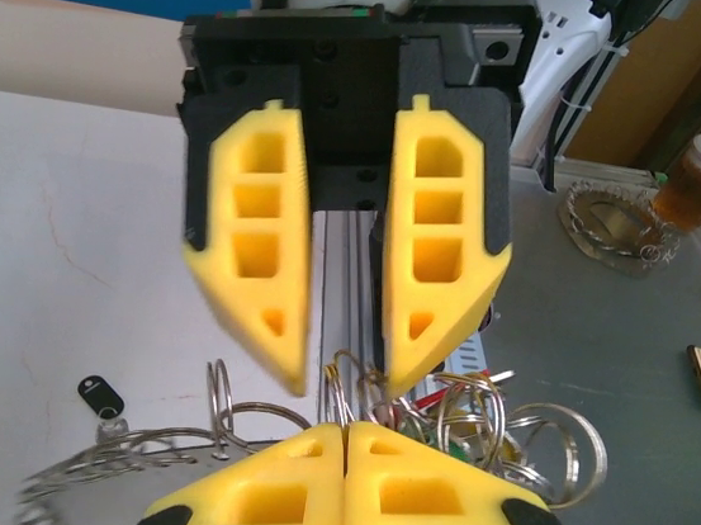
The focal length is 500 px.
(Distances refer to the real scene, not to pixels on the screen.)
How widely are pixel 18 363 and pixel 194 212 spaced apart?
0.418 meters

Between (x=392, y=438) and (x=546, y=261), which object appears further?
(x=546, y=261)

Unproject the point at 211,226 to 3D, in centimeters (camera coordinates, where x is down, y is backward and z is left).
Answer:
(-0.8, -11.0, 3.1)

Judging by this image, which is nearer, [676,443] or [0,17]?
[676,443]

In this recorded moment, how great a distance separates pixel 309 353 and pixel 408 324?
15.79 inches

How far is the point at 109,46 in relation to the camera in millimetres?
666

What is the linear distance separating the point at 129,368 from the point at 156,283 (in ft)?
0.329

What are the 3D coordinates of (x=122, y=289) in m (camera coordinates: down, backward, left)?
(0.028, -0.499, 0.232)

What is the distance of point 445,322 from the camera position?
0.105 m

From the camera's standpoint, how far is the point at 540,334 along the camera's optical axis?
22.26 inches

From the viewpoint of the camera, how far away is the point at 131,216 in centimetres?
56.7

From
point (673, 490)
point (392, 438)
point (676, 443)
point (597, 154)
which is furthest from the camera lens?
point (597, 154)

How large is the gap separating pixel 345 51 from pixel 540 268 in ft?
1.876

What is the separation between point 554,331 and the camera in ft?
1.873

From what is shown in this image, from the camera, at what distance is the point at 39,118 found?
2.142ft

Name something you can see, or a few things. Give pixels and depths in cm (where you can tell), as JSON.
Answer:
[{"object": "keyring", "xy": [124, 453]}, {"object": "black key", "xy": [99, 396], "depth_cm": 41.9}]

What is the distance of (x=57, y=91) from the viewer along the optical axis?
0.714m

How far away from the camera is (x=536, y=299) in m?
0.600
